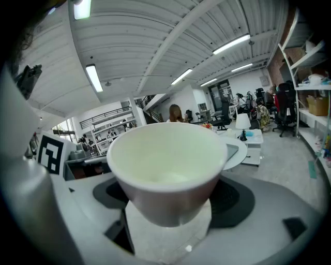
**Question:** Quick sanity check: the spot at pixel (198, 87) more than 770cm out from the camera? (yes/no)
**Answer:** No.

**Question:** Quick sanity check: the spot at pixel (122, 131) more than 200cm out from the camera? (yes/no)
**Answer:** Yes.

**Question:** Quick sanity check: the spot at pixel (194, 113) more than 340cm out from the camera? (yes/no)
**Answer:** Yes.

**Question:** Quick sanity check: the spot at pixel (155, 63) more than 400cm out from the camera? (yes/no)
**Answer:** No.

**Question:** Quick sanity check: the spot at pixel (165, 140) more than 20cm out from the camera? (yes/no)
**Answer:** No.

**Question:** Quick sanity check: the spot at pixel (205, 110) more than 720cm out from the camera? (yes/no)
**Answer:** No.

